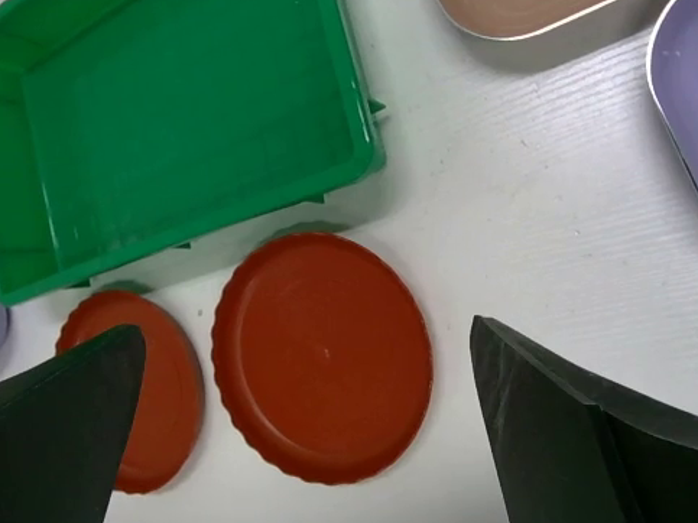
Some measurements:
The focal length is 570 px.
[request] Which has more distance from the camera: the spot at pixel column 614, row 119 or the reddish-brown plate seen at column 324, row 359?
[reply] reddish-brown plate seen at column 324, row 359
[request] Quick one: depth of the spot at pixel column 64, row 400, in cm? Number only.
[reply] 10.2
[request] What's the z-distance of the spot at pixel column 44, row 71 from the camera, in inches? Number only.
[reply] 20.7
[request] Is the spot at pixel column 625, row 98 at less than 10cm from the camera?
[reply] No
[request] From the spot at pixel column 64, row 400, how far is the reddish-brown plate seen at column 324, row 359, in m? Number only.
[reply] 0.307
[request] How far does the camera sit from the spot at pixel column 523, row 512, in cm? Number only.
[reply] 11.3
